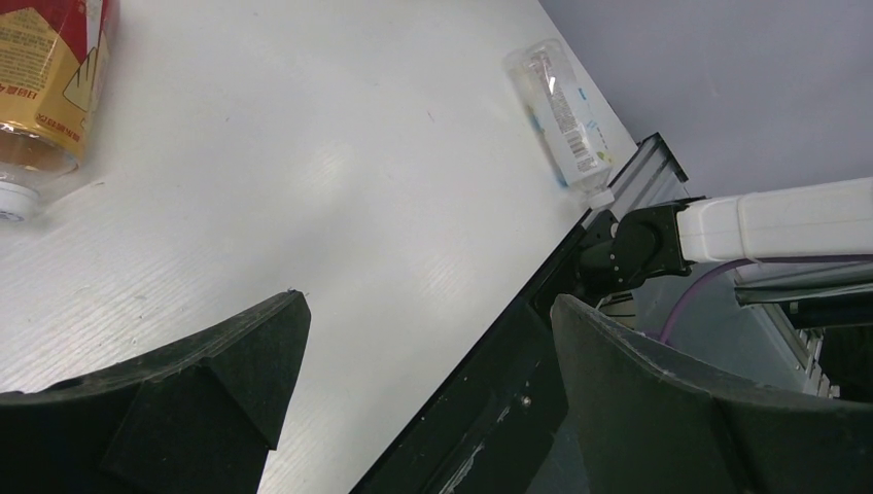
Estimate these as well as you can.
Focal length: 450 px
At full length, the bottle at x=540, y=69 measures close to 21.4 cm.
